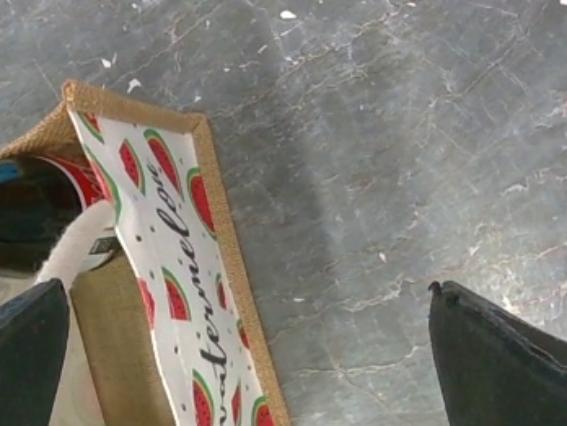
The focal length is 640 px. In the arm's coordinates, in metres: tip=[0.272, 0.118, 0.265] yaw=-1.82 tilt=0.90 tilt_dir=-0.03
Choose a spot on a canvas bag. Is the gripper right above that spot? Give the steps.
Canvas bag: pixel (144, 389)
Spot straight below the gripper: (359, 250)
Error right in the picture ≈ -0.143 m
Error up in the picture ≈ -0.095 m
Picture right, in the arm's axes = (cos(yaw), sin(yaw)) = (cos(-1.82), sin(-1.82)) = (-0.247, -0.969)
Picture up, in the arm's axes = (-sin(yaw), cos(yaw)) = (0.969, -0.247)
Move = error right × picture right + error up × picture up = -0.143 × (-0.247, -0.969) + (-0.095) × (0.969, -0.247) = (-0.057, 0.162) m
Target = tip + move = (0.272, 0.118) + (-0.057, 0.162) = (0.215, 0.280) m
Length of the move = √((-0.057)² + 0.162²) = 0.172 m
Lined up (within 0.02 m)? 0.172 ≥ 0.02, so no
